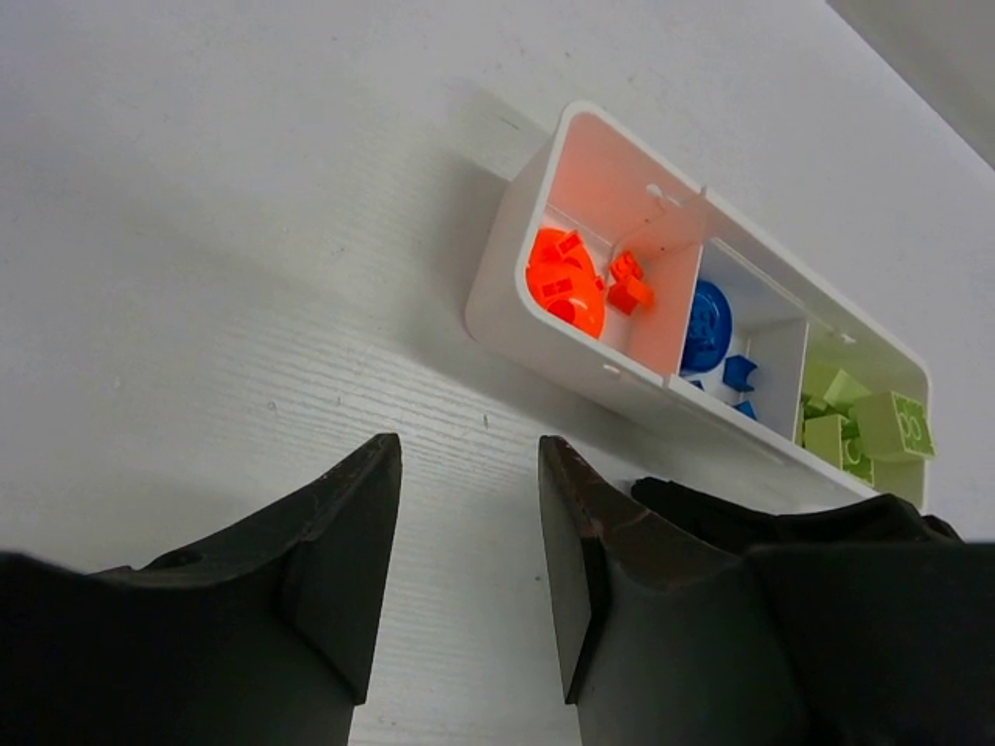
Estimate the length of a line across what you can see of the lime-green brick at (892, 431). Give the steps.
Real size ≈ 3.7 cm
Opposite edges: (883, 394), (900, 460)
Apparent size = sqrt((900 - 883)^2 + (460 - 394)^2) = 68 px
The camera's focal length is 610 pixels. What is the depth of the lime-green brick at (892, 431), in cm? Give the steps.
Distance = focal length * real size / apparent size = 610 * 3.7 / 68 = 33.2 cm
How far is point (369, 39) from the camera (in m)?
0.265
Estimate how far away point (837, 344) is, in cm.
34.5
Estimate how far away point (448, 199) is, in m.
0.274
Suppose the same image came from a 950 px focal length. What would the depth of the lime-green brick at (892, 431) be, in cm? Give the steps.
Distance = focal length * real size / apparent size = 950 * 3.7 / 68 = 51.7 cm
